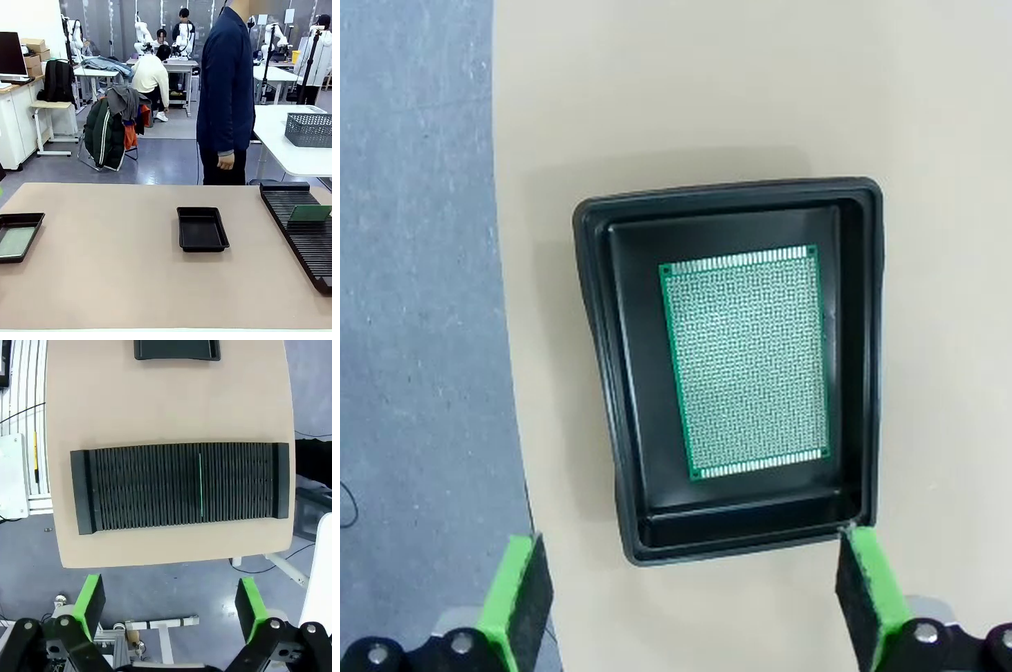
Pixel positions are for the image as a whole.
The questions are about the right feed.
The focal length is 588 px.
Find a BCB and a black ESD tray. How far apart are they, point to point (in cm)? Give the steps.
BCB: at (746, 365), depth ≈ 30.1 cm
Black ESD tray: at (608, 392), depth ≈ 26.5 cm
Difference across the image ≈ 6.7 cm
Depth difference = 30.1 − 26.5 = 3.6 cm
Distance = √(difference across the image² + depth difference²) = √(6.7² + 3.6²) = 7.6 cm
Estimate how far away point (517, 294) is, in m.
0.281
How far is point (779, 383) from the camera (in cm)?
30.5
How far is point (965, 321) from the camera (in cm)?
31.0
